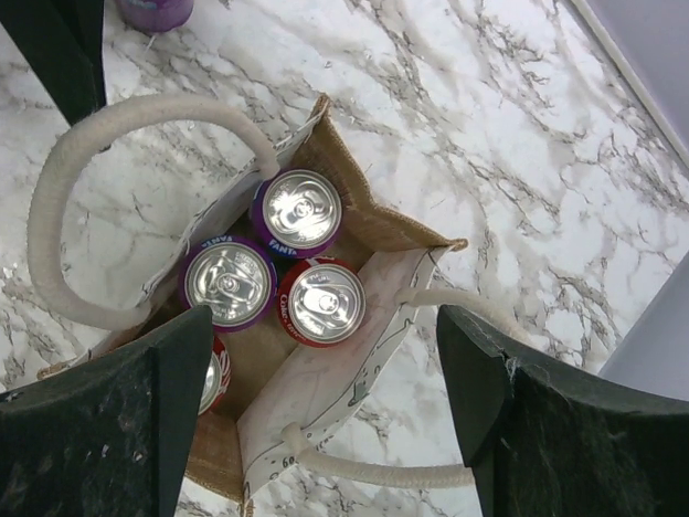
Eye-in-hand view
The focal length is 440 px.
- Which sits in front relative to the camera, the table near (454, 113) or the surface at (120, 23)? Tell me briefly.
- The surface at (120, 23) sits closer.
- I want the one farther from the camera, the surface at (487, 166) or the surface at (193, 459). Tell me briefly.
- It's the surface at (487, 166).
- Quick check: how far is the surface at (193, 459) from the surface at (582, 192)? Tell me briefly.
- I get 48.6 cm.
